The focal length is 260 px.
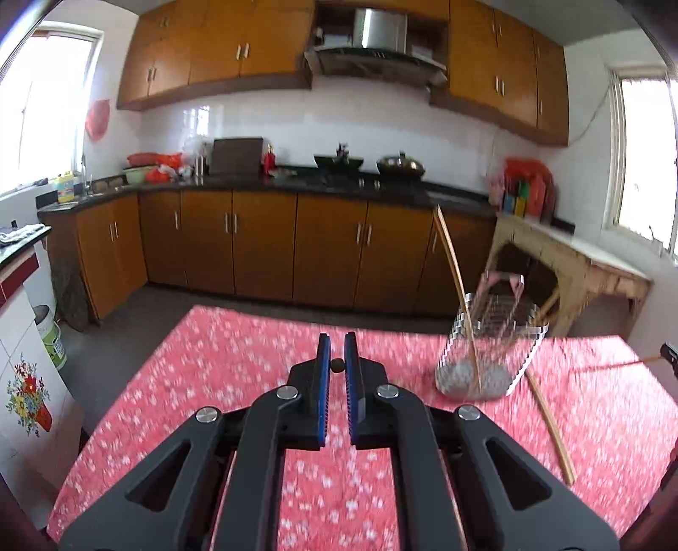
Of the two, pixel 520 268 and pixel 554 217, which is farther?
pixel 554 217

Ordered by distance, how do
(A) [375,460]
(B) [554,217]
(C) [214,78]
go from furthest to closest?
(B) [554,217], (C) [214,78], (A) [375,460]

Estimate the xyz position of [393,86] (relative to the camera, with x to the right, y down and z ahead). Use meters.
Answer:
(0.403, -1.375, 1.507)

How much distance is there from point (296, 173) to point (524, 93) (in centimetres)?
178.4

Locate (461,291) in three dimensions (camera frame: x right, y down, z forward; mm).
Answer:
(144, 18, 283)

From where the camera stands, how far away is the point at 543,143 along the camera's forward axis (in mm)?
1473

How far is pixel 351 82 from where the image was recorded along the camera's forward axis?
1.508 m

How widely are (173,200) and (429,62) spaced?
1747mm

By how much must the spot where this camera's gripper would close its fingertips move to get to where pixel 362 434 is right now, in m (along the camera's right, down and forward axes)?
(0.007, 0.007, -0.071)

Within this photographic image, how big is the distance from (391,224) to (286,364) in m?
1.152

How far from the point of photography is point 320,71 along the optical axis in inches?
55.06

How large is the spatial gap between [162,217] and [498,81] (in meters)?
2.377

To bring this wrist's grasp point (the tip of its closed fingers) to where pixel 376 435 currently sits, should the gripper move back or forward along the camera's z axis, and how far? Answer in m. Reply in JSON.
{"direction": "back", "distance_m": 0.071}

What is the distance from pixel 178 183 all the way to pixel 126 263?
63.8 centimetres

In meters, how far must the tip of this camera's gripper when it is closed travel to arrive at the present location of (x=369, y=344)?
0.304

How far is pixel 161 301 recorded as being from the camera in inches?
56.17

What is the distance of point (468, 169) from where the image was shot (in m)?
1.727

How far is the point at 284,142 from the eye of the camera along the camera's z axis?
5.591 ft

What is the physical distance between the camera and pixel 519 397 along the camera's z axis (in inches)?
12.09

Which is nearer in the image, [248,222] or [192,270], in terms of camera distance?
[248,222]

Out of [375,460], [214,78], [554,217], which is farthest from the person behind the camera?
[554,217]

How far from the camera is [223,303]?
155.3 cm

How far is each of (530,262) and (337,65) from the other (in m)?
1.806

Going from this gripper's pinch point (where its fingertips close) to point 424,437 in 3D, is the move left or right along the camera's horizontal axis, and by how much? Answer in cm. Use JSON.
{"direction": "right", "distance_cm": 2.1}

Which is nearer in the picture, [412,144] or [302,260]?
[302,260]

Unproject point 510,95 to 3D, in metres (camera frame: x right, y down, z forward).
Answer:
(1.156, -1.206, 1.146)

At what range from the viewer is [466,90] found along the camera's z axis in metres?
1.179
